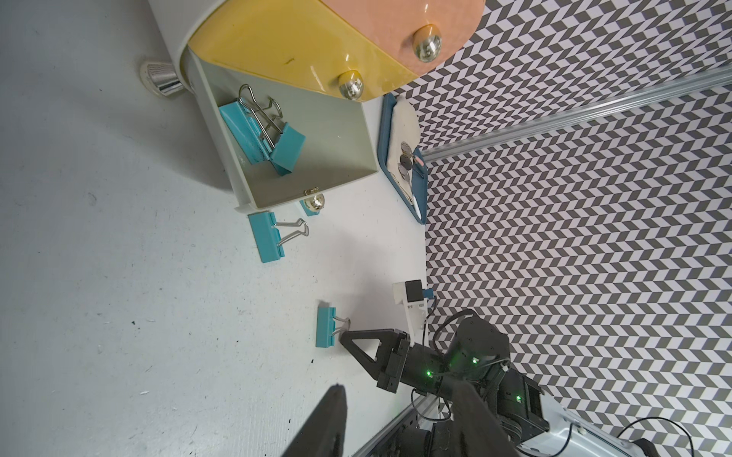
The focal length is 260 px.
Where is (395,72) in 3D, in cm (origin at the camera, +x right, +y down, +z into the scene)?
(1.3, -16.4, 26.6)

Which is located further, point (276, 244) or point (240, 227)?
point (276, 244)

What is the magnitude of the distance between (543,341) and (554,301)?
112mm

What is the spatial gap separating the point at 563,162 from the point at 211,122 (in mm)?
894

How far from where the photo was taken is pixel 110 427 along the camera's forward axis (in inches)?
6.90

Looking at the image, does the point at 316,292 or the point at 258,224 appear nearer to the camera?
the point at 258,224

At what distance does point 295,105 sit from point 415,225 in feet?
1.740

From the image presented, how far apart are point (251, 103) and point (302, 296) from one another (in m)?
0.225

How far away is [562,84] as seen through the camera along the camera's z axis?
0.666 m

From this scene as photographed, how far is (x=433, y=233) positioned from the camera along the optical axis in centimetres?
91.1

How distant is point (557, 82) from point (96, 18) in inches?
33.13

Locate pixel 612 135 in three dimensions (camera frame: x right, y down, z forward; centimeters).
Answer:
(64.6, -28.0, 72.3)

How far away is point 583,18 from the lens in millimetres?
512

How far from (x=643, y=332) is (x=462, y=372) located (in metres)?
0.623

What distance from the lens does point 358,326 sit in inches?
18.10

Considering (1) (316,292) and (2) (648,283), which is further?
(2) (648,283)

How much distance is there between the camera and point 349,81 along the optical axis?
0.231 meters

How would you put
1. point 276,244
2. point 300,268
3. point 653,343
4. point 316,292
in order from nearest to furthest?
point 276,244 < point 300,268 < point 316,292 < point 653,343

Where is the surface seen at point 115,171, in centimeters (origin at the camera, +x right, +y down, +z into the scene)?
(-19.9, -4.9, 19.0)

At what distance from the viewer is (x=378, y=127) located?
0.604 meters

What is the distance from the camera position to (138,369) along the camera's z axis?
0.628ft

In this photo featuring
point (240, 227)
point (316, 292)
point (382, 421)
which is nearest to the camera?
point (240, 227)

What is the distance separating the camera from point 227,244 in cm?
26.1
